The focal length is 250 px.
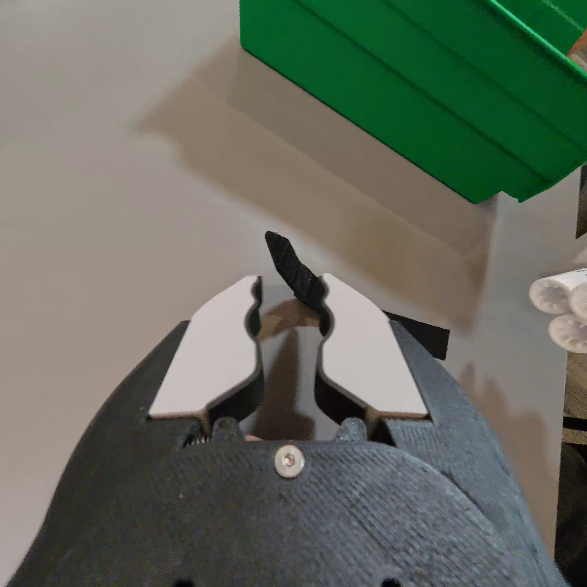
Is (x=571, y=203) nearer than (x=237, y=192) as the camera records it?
No

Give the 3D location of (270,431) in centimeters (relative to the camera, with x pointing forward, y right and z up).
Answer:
(13.7, -1.3, -7.7)

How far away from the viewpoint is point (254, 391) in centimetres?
7.2

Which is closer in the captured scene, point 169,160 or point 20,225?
point 20,225

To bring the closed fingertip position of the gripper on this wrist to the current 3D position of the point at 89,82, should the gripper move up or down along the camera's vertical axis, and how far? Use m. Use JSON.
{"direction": "up", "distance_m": 0.134}

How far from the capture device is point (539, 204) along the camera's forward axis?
27.8 cm

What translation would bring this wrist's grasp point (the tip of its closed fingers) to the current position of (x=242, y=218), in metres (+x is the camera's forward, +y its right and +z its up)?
(0.025, -0.033, 0.043)

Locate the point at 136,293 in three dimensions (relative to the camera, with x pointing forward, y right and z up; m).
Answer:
(0.138, -0.088, 0.000)

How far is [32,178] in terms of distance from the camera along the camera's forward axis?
0.458 feet

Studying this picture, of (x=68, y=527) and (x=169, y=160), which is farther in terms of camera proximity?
(x=169, y=160)

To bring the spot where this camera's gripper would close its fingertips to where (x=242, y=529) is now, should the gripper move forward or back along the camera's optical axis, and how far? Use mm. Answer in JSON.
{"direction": "back", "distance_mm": 103}

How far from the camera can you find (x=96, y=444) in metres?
0.06

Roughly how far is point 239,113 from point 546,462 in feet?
1.15

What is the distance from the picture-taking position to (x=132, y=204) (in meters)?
0.15

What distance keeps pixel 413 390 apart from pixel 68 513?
0.08m

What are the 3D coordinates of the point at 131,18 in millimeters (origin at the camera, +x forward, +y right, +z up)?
(192, -127, 214)

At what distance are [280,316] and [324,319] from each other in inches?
2.25

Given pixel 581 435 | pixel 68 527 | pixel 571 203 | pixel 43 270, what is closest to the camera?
pixel 68 527

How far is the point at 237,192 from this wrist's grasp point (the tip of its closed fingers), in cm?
8.0

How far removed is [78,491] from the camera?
4.9cm

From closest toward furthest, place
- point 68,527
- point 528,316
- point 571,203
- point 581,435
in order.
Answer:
point 68,527, point 528,316, point 571,203, point 581,435

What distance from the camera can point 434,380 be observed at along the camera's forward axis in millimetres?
71

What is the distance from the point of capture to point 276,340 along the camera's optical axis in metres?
0.15

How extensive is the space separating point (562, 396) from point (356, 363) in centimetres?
24.8

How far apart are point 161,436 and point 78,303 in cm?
11.2

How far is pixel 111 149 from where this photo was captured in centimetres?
15.8
